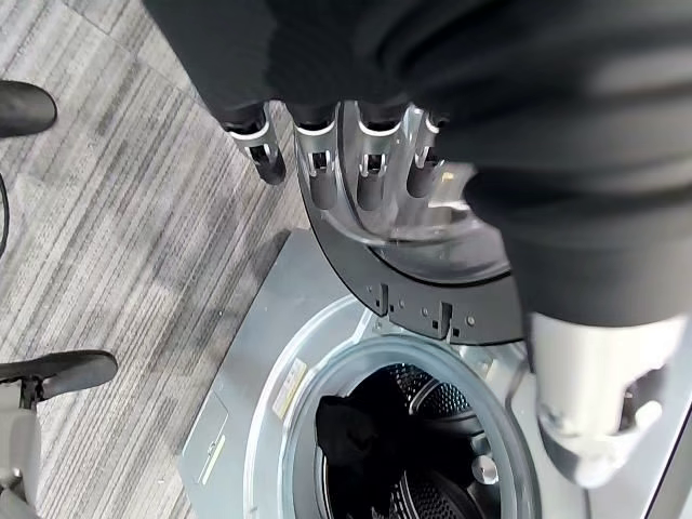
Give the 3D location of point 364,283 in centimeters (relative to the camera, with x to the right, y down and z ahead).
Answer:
(1.6, 0.6, 46.8)

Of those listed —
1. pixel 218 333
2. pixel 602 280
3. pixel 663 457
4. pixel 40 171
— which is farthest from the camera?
pixel 218 333

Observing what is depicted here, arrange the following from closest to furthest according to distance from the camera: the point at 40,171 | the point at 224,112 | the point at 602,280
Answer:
the point at 602,280
the point at 224,112
the point at 40,171

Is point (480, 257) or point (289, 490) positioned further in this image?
point (289, 490)

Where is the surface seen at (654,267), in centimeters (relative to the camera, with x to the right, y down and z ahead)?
(4.8, -0.2, 5.4)

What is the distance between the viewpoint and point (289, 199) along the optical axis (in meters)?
0.704

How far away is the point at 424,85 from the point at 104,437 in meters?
0.774

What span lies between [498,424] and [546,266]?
13.31 inches

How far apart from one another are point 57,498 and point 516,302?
31.37 inches

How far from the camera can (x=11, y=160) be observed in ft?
1.476

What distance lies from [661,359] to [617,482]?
0.298 m

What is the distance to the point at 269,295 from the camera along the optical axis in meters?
0.661

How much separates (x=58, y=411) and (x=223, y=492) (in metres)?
0.300

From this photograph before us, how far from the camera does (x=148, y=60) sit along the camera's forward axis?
0.514 meters

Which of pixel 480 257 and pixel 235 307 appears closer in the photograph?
pixel 480 257

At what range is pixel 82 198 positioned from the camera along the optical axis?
0.506m

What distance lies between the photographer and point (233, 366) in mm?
645

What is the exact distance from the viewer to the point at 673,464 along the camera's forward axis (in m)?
0.258

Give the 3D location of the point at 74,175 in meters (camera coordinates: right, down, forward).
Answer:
(-0.407, -0.152, 0.494)

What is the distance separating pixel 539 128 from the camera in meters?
0.049

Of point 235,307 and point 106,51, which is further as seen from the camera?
point 235,307

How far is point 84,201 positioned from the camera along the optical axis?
1.669 feet

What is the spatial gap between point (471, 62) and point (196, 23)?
0.050 m
